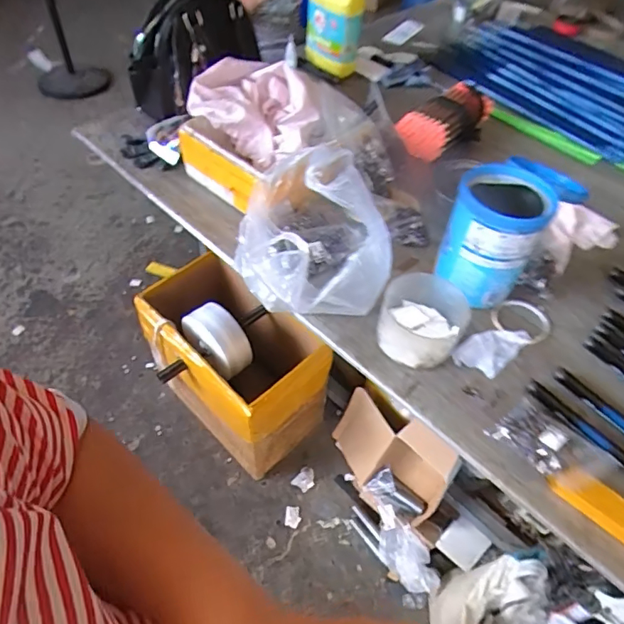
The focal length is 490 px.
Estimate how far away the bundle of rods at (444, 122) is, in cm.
99.6
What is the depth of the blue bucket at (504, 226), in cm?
74.4
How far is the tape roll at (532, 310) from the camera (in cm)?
73.7
